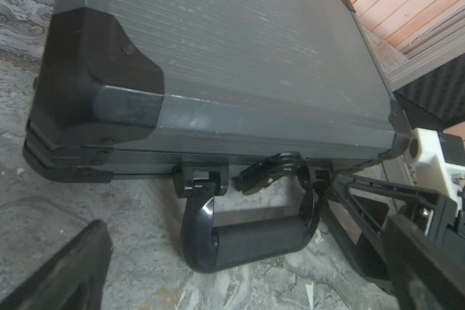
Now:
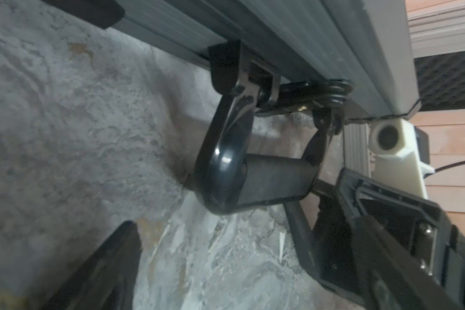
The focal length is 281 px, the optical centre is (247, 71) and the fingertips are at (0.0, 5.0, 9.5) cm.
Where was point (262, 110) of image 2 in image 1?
[243, 188]
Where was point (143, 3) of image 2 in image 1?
[118, 167]
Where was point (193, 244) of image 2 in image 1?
[208, 303]
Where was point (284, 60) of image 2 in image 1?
[225, 157]
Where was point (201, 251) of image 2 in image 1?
[217, 308]
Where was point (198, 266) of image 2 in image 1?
out of view
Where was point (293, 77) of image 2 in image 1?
[246, 163]
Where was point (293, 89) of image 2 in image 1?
[255, 169]
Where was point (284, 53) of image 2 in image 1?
[218, 155]
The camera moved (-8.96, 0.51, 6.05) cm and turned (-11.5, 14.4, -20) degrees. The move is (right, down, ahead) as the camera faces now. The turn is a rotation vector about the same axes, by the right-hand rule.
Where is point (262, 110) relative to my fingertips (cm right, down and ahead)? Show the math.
Same point in image 1: (243, 188)
Lens distortion: small
Corrected for the turn = (243, 188) rotated by (11.5, -14.4, 20) degrees = (144, 111)
Shift in x = 144 - 262 = -118 px
Pixels from centre = 144 - 247 = -103 px
Depth = (focal length · move right - pixels from centre · move ahead) / shift = (281 · (-8.96) - (-103) · 6.05) / (-118) = (-2517.76 - (-623.15)) / (-118) = -1894.61 / (-118) = 16.1 cm
Right of the camera = (x - centre x) · depth / focal length = (262 - 247) · 16.1 / 281 = 0.9 cm
Down from the camera = (y - centre y) · depth / focal length = (110 - 71) · 16.1 / 281 = 2.2 cm
From the fingertips = (right, down, depth) - fingertips = (0.9, 2.2, 16.1) - (0.0, 5.0, 9.5) = (0.9, -2.8, 6.6) cm
Between the fingers? no
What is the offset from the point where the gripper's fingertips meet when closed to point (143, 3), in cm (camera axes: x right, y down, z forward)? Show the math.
Same point in image 1: (118, 167)
Lens distortion: small
Corrected for the turn = (118, 167) rotated by (11.5, -14.4, 20) degrees = (6, 50)
Shift in x = 6 - 143 = -137 px
Pixels from centre = 6 - 247 = -241 px
Depth = (focal length · move right - pixels from centre · move ahead) / shift = (281 · (-8.96) - (-241) · 6.05) / (-137) = (-2517.76 - (-1458.05)) / (-137) = -1059.71 / (-137) = 7.7 cm
Right of the camera = (x - centre x) · depth / focal length = (143 - 247) · 7.7 / 281 = -2.8 cm
Down from the camera = (y - centre y) · depth / focal length = (3 - 71) · 7.7 / 281 = -1.9 cm
From the fingertips = (right, down, depth) - fingertips = (-2.8, -1.9, 7.7) - (0.0, 5.0, 9.5) = (-2.8, -6.9, -1.8) cm
Between the fingers? no
